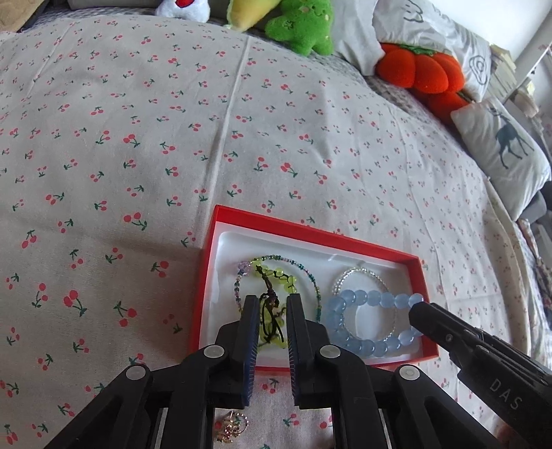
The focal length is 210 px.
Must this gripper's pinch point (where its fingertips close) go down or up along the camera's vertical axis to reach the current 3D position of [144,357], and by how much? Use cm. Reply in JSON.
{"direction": "down", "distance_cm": 4.4}

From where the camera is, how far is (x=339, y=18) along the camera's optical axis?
17.72 inches

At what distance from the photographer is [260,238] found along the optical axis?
16.6 cm

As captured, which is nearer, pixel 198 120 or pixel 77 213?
pixel 77 213

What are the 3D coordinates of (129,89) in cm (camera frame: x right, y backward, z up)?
(-17.3, -22.7, 16.9)

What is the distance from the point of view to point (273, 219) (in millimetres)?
160

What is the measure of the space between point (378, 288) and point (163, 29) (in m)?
0.43

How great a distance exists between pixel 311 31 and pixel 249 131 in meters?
0.36

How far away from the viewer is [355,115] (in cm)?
35.1

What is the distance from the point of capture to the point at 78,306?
0.12m

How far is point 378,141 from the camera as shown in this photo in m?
0.36

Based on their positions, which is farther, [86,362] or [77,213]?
[77,213]

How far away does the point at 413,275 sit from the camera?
0.20 m

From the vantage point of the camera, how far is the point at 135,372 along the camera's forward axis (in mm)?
61

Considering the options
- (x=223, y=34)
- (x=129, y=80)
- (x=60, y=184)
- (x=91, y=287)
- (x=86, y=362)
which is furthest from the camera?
(x=223, y=34)

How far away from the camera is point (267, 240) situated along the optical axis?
167mm

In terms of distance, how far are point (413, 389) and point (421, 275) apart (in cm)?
16.5

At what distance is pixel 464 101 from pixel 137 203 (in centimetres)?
94.6

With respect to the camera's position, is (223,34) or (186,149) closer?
(186,149)

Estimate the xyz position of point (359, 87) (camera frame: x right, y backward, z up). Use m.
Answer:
(0.154, -0.396, 0.267)

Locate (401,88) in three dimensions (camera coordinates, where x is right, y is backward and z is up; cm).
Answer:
(38.7, -62.8, 44.5)

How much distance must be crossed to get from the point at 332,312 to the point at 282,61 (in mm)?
353

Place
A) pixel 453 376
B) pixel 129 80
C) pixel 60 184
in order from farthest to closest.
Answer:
1. pixel 129 80
2. pixel 453 376
3. pixel 60 184

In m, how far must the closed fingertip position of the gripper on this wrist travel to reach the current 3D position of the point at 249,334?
0.04

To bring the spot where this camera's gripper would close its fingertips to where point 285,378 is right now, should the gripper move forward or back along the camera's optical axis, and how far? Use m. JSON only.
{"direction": "forward", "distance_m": 0.029}

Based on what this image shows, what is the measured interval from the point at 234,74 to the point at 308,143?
14.0 cm

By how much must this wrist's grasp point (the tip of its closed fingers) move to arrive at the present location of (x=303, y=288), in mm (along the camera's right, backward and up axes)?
(18, -34, -2)
